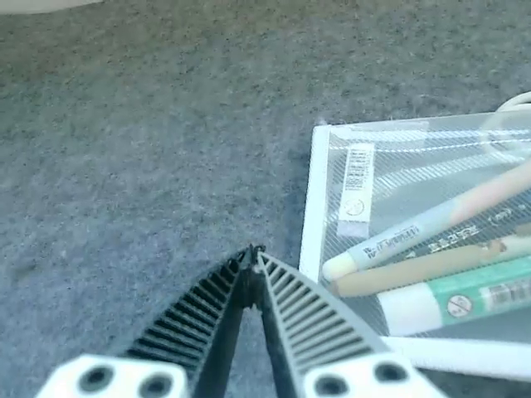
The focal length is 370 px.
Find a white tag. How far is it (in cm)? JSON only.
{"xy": [357, 196], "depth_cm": 20.6}
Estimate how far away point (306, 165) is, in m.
0.24
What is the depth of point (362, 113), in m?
0.25
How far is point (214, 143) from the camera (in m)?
0.27
